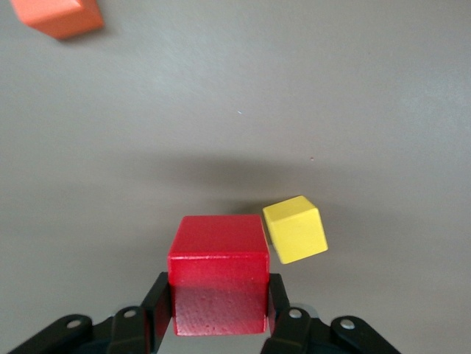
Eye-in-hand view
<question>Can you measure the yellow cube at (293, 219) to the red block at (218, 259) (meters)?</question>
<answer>around 0.158 meters</answer>
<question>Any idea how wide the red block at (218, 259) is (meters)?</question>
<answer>around 0.050 meters</answer>
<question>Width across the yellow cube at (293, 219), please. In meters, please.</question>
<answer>around 0.053 meters</answer>
